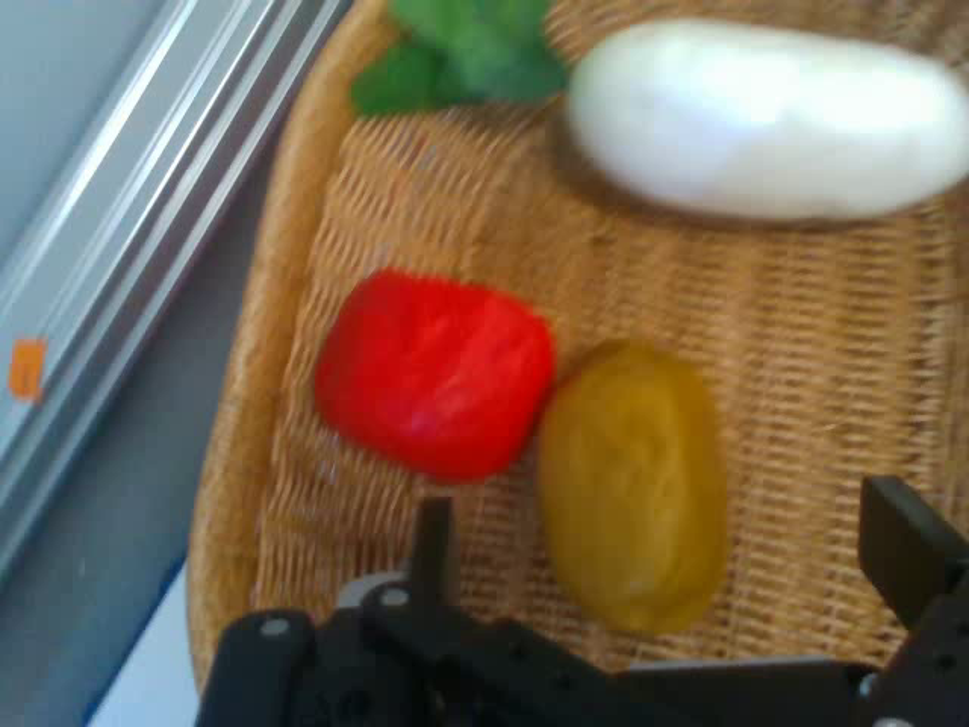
### Which side of the image would the red pepper move toward on its way to the yellow-brown potato, the left or the right?
Right

### Is the red pepper too wide to fit between the fingers when they open to 40 millimeters?
Yes

